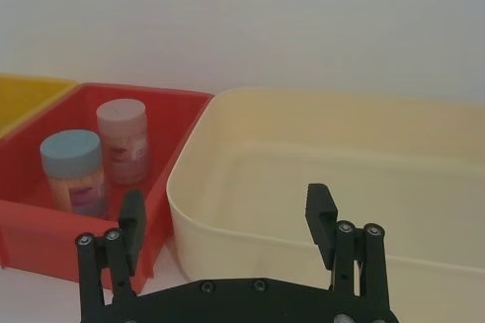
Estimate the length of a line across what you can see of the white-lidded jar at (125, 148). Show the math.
Real span ≈ 8.8 cm
Endpoints: (119, 99), (130, 183)
Span in pixels = sqrt((130 - 119)^2 + (183 - 99)^2) = 85 px
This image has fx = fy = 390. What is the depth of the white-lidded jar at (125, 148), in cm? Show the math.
Distance = focal length * real span / span in pixels = 390 * 8.8 / 85 = 40.4 cm
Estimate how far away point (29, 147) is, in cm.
39.7
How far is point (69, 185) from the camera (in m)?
0.319
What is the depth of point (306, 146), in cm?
46.2
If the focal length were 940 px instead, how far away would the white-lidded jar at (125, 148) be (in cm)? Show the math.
Distance = focal length * real span / span in pixels = 940 * 8.8 / 85 = 97.3 cm
